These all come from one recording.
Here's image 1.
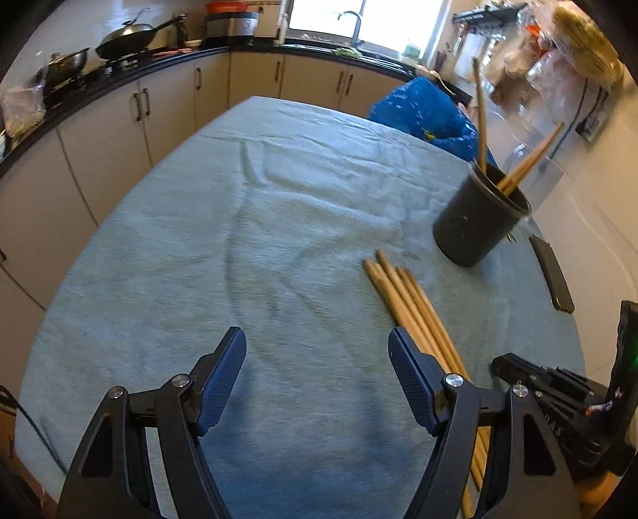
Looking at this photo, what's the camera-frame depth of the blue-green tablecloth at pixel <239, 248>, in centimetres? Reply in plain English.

Roughly 19.8 cm.

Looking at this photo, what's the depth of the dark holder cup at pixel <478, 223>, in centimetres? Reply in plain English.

Depth: 20.1 cm.

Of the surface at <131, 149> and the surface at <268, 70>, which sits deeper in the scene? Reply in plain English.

The surface at <268, 70> is the more distant one.

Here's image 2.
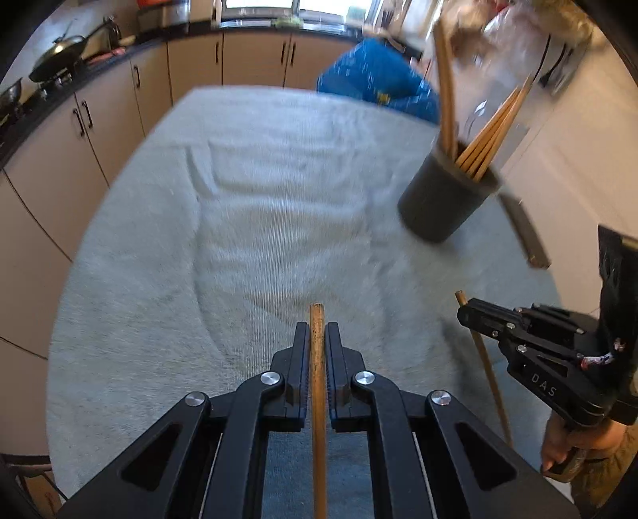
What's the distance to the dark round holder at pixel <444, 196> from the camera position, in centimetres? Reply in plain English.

Maybe 20.4 cm.

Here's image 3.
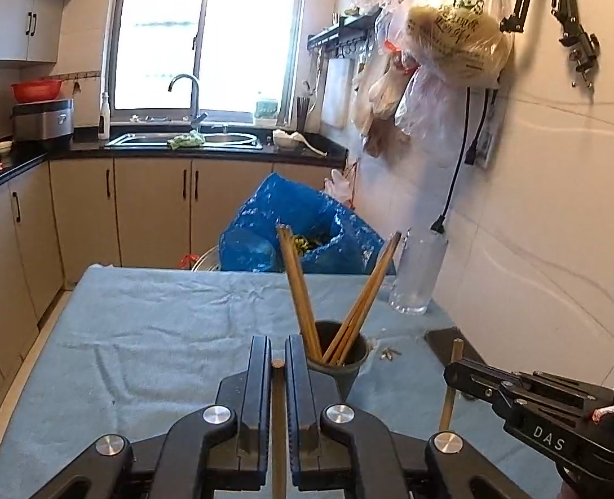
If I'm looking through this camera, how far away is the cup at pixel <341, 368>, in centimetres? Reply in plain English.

Roughly 34.7 cm from the viewpoint.

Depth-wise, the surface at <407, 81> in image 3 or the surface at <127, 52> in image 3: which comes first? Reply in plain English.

The surface at <407, 81> in image 3, by the look of it.

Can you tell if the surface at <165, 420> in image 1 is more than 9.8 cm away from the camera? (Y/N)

N

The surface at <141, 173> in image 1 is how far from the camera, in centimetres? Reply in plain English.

The depth is 81.6 cm.

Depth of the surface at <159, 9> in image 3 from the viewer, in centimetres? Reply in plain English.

The depth is 160.4 cm.

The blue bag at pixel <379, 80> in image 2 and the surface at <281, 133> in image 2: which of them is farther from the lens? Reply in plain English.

It would be the blue bag at pixel <379, 80> in image 2.

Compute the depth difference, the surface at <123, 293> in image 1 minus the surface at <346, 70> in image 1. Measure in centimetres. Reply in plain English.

Close to -87.1 cm.

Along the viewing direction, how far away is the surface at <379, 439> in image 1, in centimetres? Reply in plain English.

Roughly 13.1 cm from the viewpoint.

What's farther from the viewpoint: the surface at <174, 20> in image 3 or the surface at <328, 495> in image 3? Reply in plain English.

It's the surface at <174, 20> in image 3.

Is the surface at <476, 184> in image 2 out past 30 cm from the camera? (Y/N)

N

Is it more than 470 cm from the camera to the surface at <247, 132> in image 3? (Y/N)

N

